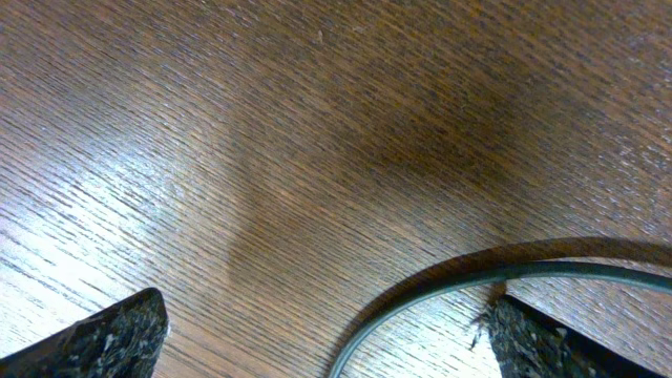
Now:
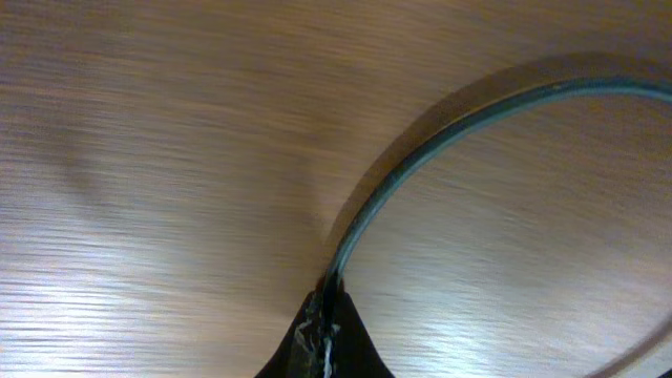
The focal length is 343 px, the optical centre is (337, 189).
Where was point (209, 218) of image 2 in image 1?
out of view
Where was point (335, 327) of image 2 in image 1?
on the gripper
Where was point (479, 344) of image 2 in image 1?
out of view
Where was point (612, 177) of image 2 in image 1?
out of view
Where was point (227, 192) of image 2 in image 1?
out of view
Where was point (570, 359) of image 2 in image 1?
out of view
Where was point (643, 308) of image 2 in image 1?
out of view
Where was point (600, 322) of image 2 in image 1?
out of view
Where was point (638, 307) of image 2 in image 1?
out of view
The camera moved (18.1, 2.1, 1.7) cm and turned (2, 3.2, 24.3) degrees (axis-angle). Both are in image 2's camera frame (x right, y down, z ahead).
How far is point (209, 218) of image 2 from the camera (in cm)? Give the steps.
In image 1: out of view, so can't triangulate
Estimated depth ≈ 8.9 cm
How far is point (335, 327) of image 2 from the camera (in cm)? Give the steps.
In image 1: it moves with the camera, so can't triangulate
Estimated depth ≈ 7.2 cm
